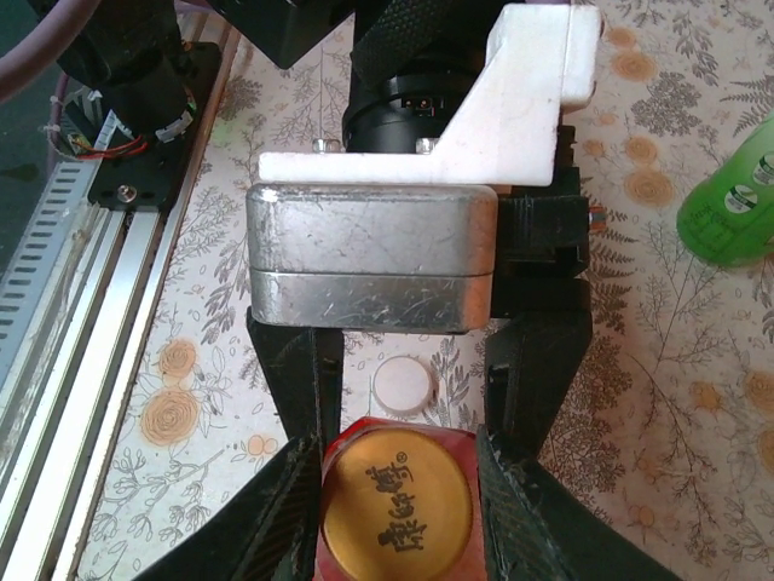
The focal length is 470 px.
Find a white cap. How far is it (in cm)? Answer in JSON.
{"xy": [402, 380], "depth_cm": 32.0}
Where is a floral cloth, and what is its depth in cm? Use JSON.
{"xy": [662, 438], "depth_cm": 30.2}
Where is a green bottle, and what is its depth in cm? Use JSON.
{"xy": [727, 214], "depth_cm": 31.6}
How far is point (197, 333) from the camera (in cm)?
34.5
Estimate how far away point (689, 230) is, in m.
0.346
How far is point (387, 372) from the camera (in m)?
0.322
